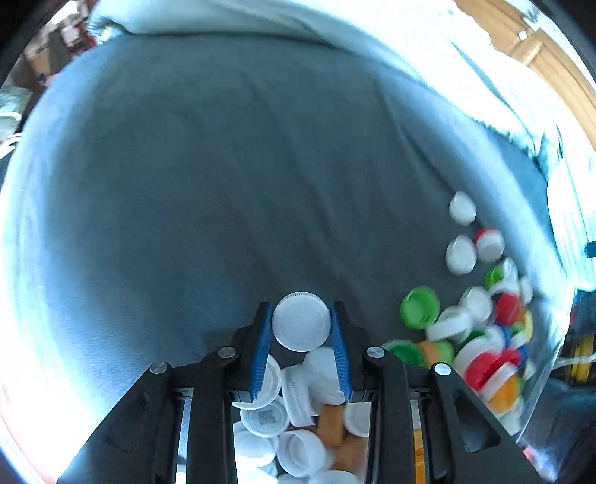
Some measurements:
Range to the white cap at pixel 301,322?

11.0 cm

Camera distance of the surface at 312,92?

26.7 cm

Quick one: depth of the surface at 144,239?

18.5 cm

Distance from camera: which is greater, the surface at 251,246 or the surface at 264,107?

The surface at 264,107

